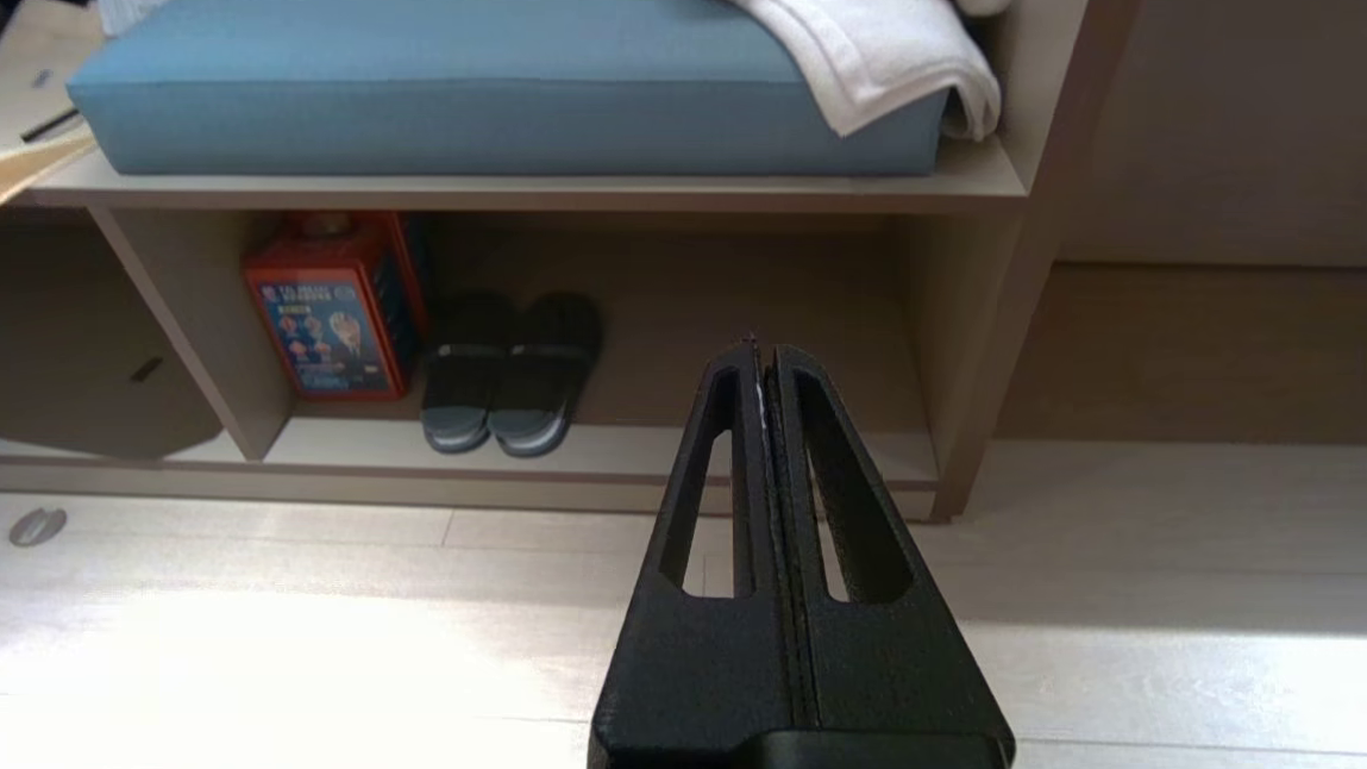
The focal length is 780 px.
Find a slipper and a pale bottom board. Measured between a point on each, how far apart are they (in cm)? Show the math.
Slipper: pixel (552, 357), depth ~ 96.7 cm
Pale bottom board: pixel (1197, 589), depth ~ 83.7 cm
Difference across the image ~ 76.8 cm
Depth difference = 96.7 - 83.7 = 13.0 cm
Straight-line distance = sqrt(difference across the image**2 + depth difference**2) = sqrt(76.8**2 + 13.0**2) = 77.9 cm
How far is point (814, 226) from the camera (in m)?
1.185
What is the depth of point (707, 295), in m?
1.090
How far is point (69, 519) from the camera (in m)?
0.928
